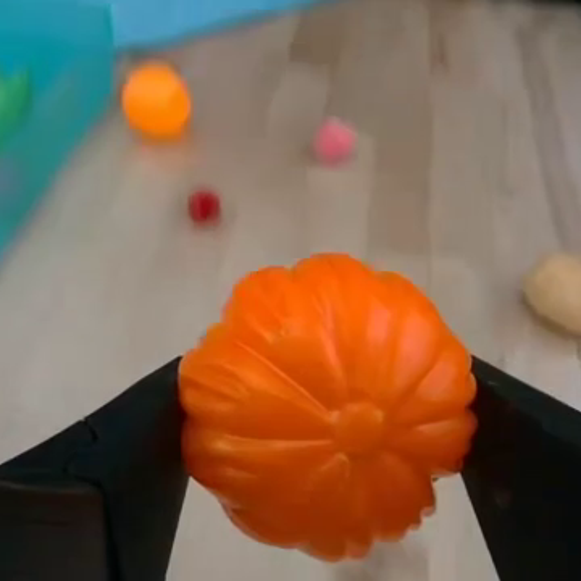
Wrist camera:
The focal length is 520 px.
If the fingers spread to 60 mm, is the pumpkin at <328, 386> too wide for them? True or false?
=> False.
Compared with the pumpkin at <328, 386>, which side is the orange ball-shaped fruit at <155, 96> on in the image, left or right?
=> Left.
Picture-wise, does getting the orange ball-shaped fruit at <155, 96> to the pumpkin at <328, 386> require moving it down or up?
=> Down.
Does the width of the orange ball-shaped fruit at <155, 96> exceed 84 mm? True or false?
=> False.
